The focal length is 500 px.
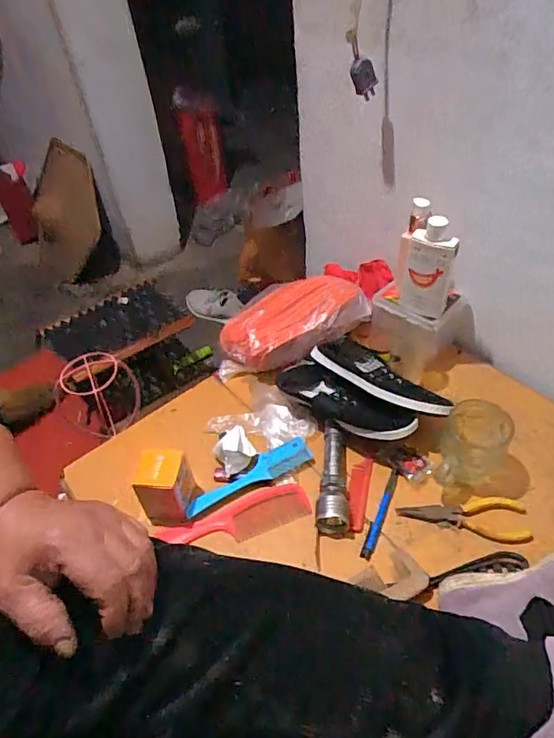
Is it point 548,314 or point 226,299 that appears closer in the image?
point 548,314

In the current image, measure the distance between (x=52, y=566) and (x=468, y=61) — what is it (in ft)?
2.25

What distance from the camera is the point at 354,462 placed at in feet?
2.28

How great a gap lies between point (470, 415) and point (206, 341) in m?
1.08

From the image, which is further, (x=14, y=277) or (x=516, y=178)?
(x=14, y=277)

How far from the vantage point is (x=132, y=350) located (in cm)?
127.2

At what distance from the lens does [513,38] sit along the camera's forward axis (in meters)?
0.55

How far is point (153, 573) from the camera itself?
0.35m

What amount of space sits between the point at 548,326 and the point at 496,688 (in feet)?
1.71

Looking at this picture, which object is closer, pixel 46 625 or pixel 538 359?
pixel 46 625

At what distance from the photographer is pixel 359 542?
24.19 inches

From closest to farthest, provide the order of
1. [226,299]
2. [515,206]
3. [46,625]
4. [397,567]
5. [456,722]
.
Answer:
[46,625] < [456,722] < [397,567] < [515,206] < [226,299]

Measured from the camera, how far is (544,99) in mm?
566

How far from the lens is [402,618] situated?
1.320ft

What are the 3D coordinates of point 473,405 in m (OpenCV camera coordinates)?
(0.257, 0.048, 0.649)

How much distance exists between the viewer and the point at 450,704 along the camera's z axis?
36.0 cm

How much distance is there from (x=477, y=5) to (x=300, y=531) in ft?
2.15

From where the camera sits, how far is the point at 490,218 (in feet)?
2.21

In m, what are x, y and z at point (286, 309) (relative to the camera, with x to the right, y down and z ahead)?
(0.016, -0.099, 0.820)

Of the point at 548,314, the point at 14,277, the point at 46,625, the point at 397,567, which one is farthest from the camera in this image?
the point at 14,277

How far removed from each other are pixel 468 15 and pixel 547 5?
9.6cm

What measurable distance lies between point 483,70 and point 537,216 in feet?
0.61

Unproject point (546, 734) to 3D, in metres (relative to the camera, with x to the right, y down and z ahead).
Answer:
(0.191, 0.259, 0.352)
